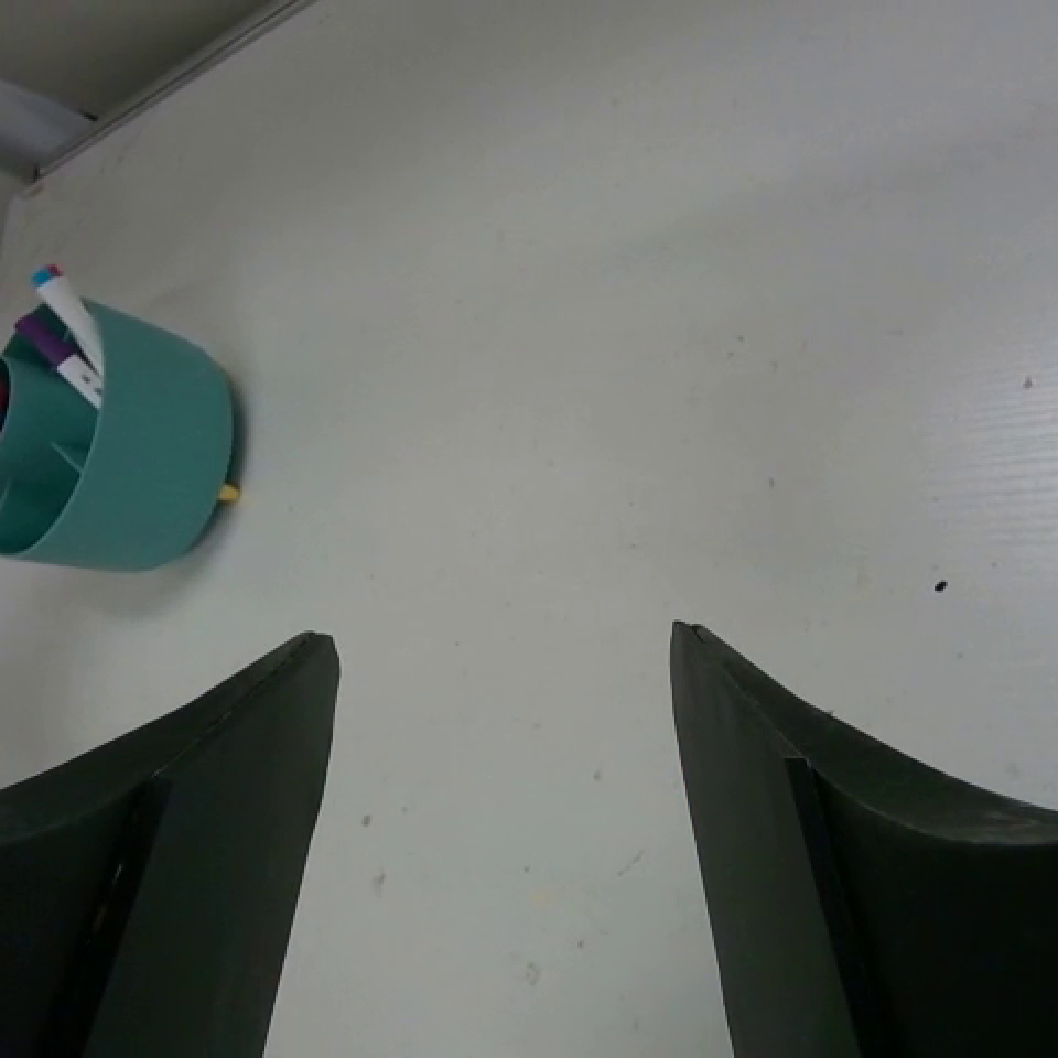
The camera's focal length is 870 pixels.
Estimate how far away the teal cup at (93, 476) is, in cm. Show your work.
Real span ≈ 13.4 cm
Endpoints: (75, 564), (128, 316)
Apparent span = sqrt((128 - 75)^2 + (564 - 316)^2) = 254 px
Distance from the camera = focal length * real span / apparent span = 870 * 13.4 / 254 = 45.9 cm
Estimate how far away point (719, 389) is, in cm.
33.5
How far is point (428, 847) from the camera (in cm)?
38.0
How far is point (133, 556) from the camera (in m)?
0.475
